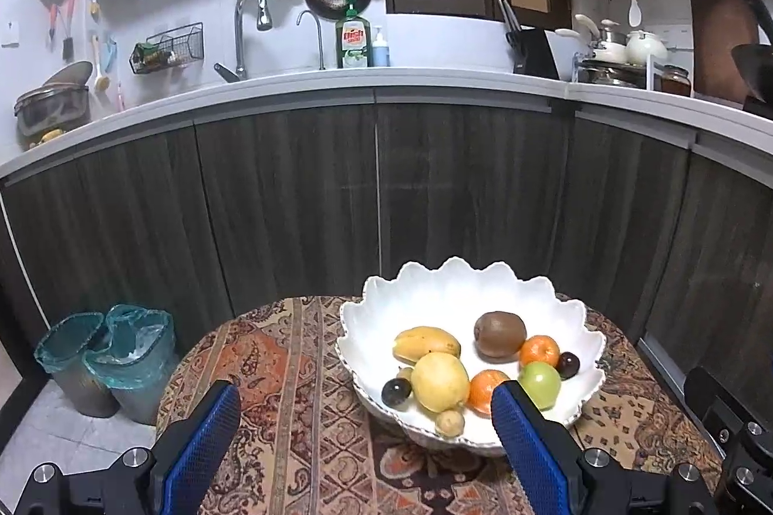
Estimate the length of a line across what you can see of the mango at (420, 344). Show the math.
True span ≈ 7.2 cm
Opposite edges: (392, 348), (456, 339)
Span in pixels = √((456 − 392)² + (348 − 339)²) = 65 px
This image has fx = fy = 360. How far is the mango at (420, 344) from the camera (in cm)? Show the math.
Depth = focal length × true span / span in pixels = 360 × 7.2 / 65 = 39.9 cm
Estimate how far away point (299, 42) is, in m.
1.01
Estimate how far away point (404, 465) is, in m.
0.29
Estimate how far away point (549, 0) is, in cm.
97.8
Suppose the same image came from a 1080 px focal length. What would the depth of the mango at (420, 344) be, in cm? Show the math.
Depth = focal length × true span / span in pixels = 1080 × 7.2 / 65 = 119.6 cm
